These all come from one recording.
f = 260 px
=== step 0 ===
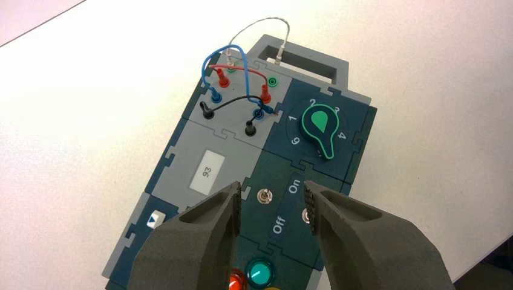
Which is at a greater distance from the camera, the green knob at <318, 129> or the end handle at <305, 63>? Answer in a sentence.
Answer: Of the pair the green knob at <318, 129> and the end handle at <305, 63>, the one farther out is the end handle.
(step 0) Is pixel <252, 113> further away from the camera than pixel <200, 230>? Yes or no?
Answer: Yes.
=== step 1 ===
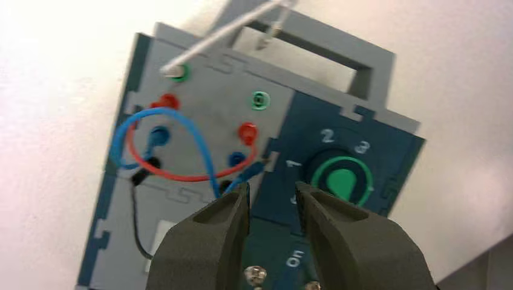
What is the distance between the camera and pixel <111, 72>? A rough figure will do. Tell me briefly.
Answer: Pixel <111, 72> appears at a camera distance of 25 cm.
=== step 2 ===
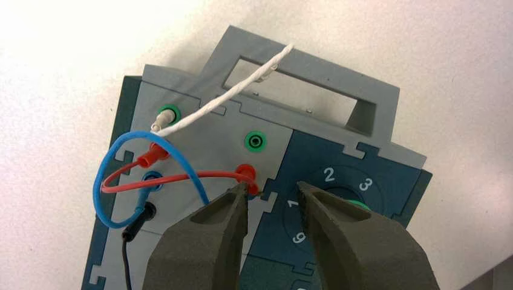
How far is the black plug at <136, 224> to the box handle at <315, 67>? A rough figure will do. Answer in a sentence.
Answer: A straight line from the black plug at <136, 224> to the box handle at <315, 67> would be 15 cm long.
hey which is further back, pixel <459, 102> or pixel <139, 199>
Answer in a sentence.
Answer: Of pixel <459, 102> and pixel <139, 199>, the more distant from the viewpoint is pixel <459, 102>.
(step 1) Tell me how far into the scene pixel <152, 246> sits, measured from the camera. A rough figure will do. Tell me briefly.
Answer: The scene depth at pixel <152, 246> is 20 cm.
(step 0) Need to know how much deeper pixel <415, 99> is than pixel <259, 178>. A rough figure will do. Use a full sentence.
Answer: The distance from the camera to pixel <415, 99> minus the distance to pixel <259, 178> comes out to 10 cm.
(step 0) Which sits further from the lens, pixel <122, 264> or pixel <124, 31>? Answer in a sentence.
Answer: As for pixel <124, 31> and pixel <122, 264>, the farther away is pixel <124, 31>.
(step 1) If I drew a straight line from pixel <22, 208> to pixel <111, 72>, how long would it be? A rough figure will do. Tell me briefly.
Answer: The distance from pixel <22, 208> to pixel <111, 72> is 18 cm.
